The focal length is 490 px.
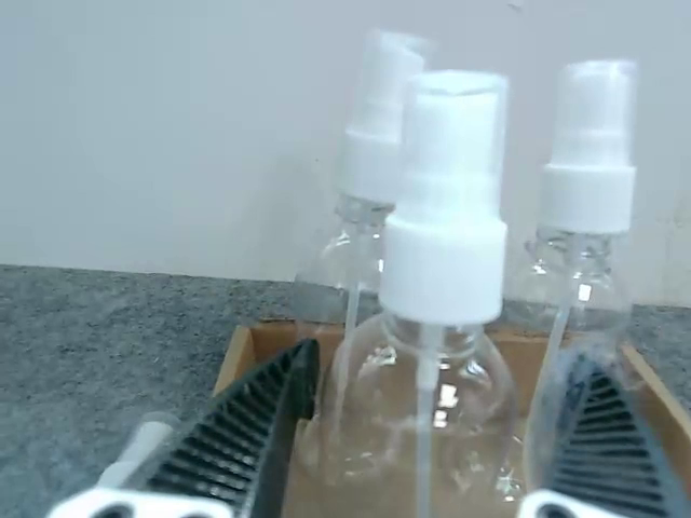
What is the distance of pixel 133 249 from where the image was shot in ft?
0.959

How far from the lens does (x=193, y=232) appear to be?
28.7 centimetres

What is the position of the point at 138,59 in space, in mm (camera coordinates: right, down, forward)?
(-108, -98, 241)

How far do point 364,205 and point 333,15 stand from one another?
0.465ft

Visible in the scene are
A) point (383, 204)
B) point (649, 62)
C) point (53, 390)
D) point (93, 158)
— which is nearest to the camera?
point (383, 204)

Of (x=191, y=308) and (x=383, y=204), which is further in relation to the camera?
(x=191, y=308)

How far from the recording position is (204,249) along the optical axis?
0.960 ft

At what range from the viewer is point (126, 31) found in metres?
0.235

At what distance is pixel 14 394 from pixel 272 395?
0.546ft

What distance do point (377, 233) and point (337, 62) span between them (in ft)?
0.457

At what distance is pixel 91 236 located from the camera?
0.288 meters

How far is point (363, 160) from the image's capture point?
0.127 metres

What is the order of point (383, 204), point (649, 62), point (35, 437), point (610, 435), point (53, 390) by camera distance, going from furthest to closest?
point (649, 62) > point (53, 390) > point (35, 437) > point (383, 204) > point (610, 435)

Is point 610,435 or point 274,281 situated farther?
point 274,281

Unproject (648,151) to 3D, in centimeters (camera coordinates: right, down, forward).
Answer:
(15.4, -5.7, 25.9)

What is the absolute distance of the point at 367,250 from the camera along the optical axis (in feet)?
0.456

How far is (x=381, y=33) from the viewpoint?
234 mm

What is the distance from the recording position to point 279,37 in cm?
23.5

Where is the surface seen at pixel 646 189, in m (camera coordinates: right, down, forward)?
(0.159, -0.039, 0.270)

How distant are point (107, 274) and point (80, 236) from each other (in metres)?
0.027

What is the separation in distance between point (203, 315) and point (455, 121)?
0.215 metres

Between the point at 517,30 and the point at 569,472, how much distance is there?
212 mm

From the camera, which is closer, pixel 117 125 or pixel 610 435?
pixel 610 435
